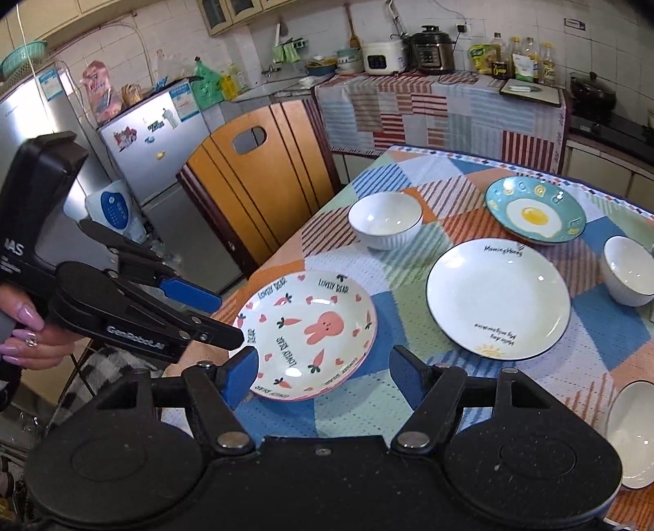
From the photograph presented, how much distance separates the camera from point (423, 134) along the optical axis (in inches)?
52.06

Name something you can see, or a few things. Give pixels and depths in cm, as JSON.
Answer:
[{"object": "teal fried-egg plate", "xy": [535, 210], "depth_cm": 44.4}, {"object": "white plate", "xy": [496, 299], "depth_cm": 36.0}, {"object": "rabbit-and-carrot plate", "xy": [310, 331], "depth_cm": 40.7}, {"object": "fridge", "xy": [164, 142], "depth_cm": 107.4}]

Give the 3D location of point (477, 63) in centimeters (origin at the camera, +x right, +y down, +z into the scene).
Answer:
(82.5, -117.8, 114.3)

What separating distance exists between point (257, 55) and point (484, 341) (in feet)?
8.672

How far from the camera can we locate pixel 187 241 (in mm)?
1379

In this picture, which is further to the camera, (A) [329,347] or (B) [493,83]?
(B) [493,83]

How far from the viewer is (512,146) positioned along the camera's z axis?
1.062 metres

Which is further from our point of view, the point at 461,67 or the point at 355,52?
the point at 355,52

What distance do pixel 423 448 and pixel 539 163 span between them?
1.471 m

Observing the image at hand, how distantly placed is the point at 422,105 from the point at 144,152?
4.166ft

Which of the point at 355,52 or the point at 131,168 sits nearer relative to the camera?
the point at 131,168

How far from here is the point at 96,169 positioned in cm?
119.6

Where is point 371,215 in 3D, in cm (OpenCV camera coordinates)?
(8.2, -11.5, 49.4)

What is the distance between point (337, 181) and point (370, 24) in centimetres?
139.1

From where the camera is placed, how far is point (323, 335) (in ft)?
1.303

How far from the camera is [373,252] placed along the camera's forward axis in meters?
0.488

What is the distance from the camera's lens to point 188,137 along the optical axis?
3.705 feet

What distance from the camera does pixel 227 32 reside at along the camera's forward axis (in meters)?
1.729
